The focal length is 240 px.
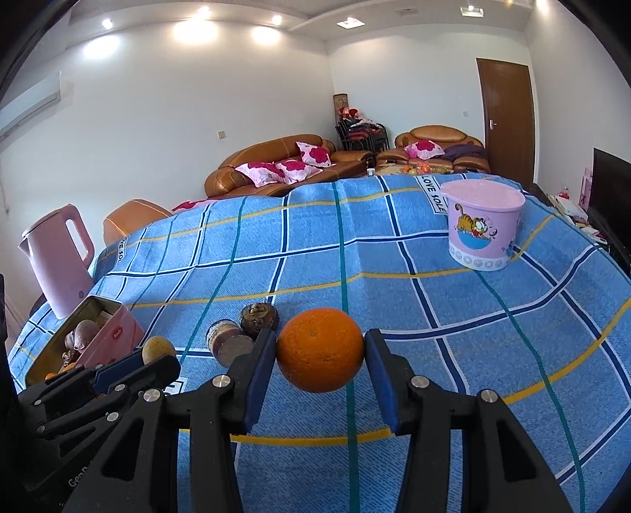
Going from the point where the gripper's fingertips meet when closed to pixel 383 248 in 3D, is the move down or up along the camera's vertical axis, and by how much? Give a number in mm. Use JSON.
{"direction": "up", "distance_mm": 65}

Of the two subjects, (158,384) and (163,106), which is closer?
(158,384)

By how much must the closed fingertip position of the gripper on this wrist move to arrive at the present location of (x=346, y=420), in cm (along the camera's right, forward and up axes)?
(1.7, 0.2, -5.7)

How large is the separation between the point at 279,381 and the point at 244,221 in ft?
0.874

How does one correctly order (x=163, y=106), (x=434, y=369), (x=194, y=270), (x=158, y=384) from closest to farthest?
(x=158, y=384) < (x=434, y=369) < (x=194, y=270) < (x=163, y=106)

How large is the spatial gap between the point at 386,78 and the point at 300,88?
4.802 feet

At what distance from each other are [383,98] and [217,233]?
13.782 ft

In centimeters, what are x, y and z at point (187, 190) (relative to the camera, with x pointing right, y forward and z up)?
(-136.5, 215.8, 85.5)

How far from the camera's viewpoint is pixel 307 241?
330 millimetres

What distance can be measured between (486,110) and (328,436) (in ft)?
13.960

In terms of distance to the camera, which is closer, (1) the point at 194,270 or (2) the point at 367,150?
(1) the point at 194,270

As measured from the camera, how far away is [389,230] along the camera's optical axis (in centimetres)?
31.6

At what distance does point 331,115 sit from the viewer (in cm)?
358.3

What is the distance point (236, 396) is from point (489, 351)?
17.9 centimetres

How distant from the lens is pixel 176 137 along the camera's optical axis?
1874 millimetres

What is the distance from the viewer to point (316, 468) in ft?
0.350

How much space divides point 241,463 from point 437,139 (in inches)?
148.72

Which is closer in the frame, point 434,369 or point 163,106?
point 434,369

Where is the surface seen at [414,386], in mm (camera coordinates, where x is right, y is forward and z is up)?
(33, 72, -39)

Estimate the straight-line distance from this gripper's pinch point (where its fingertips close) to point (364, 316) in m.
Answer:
0.083

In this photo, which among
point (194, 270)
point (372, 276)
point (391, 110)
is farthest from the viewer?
point (391, 110)

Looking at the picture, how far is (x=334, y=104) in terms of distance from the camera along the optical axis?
11.812ft

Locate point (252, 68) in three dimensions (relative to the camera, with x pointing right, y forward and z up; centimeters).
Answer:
(-85.3, 222.1, 263.6)

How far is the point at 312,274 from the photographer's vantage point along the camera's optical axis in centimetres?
27.3

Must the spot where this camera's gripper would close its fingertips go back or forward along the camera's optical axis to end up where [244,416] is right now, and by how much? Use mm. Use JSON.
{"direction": "back", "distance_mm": 66}

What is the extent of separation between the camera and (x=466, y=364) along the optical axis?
0.472 ft

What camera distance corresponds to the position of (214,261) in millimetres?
335
